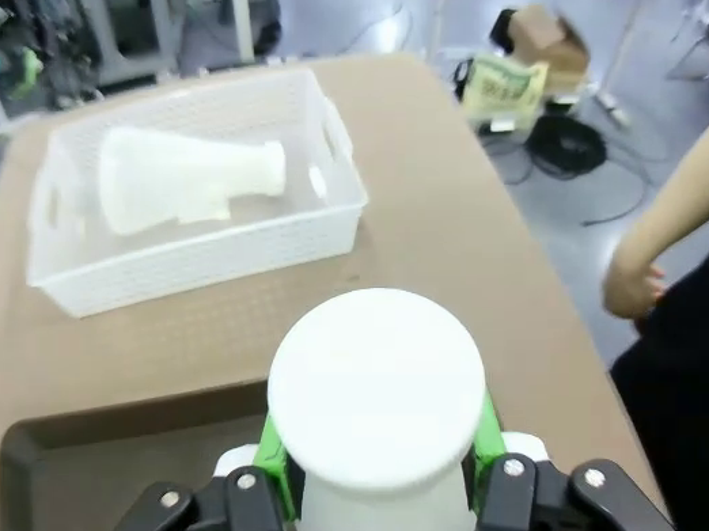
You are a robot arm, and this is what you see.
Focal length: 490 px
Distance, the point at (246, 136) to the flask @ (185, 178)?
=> 123 millimetres
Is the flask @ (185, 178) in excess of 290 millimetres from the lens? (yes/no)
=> yes
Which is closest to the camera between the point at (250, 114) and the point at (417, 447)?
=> the point at (417, 447)
